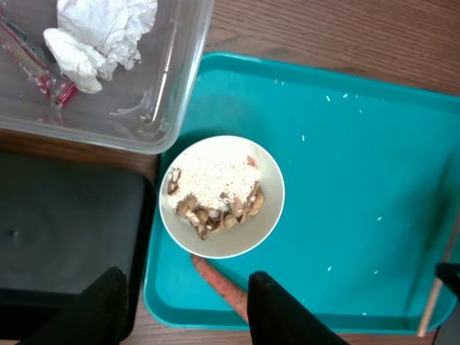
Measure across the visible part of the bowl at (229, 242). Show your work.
Actual span ≈ 12.0 cm
Edges: (221, 136), (221, 258)
Span in the image = 258 − 136 = 122 px
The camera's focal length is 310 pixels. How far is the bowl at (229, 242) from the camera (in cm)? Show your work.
Distance from the camera = focal length × actual span / span in the image = 310 × 12.0 / 122 = 30.5 cm
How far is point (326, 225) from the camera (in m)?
0.37
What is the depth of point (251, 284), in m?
0.09
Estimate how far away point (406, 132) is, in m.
0.35
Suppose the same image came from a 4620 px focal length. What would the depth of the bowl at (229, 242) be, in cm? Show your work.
Distance from the camera = focal length × actual span / span in the image = 4620 × 12.0 / 122 = 454.4 cm
